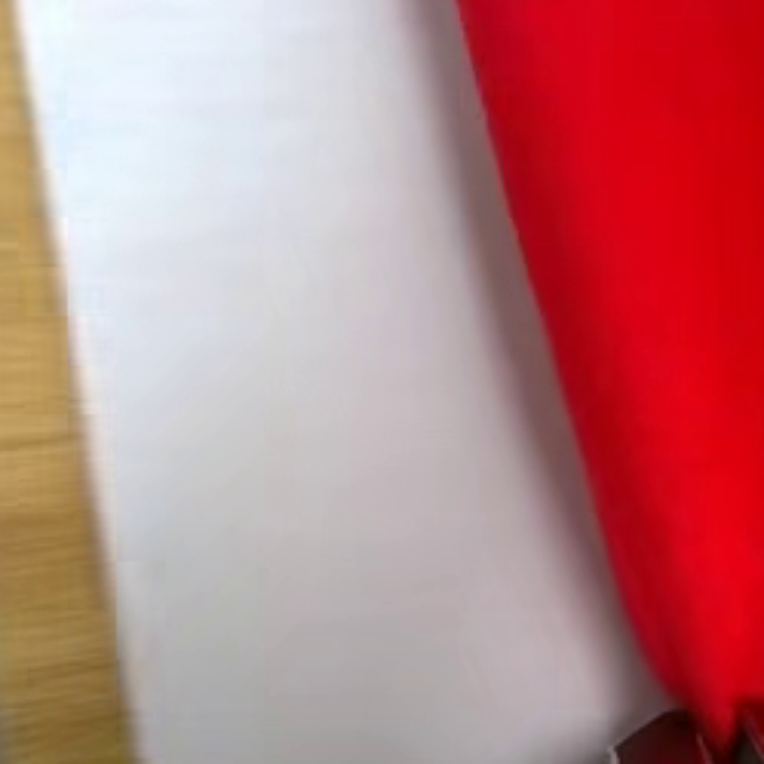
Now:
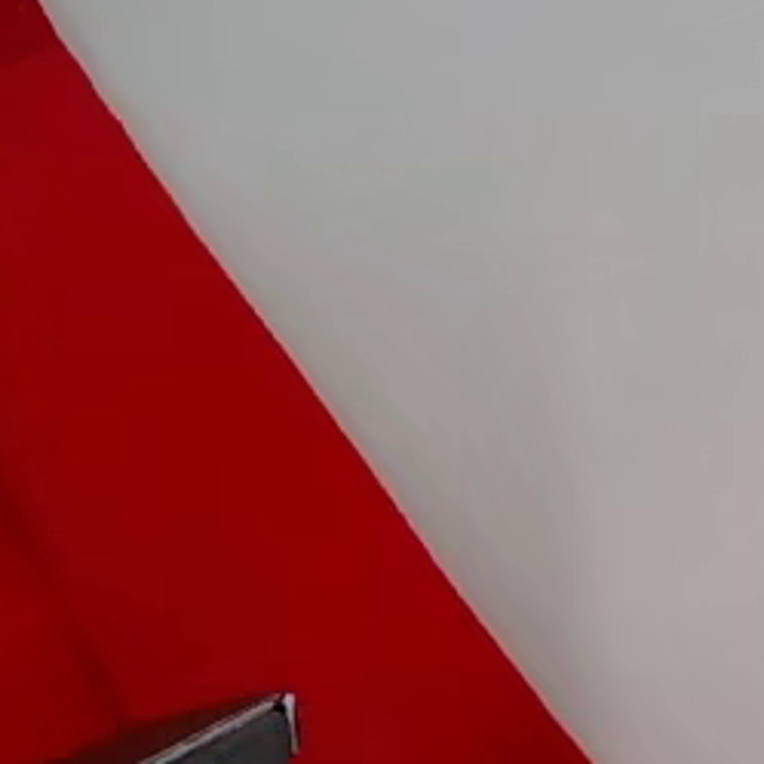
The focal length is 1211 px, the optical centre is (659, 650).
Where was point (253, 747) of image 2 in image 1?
on the gripper
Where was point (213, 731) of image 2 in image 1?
on the gripper
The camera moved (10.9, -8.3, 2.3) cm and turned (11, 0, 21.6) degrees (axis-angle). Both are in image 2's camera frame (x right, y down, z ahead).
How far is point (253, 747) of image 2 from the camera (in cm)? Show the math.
In image 1: it moves with the camera, so can't triangulate
Depth ≈ 9.7 cm
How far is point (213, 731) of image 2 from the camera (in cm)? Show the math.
In image 1: it moves with the camera, so can't triangulate
Depth ≈ 8.6 cm
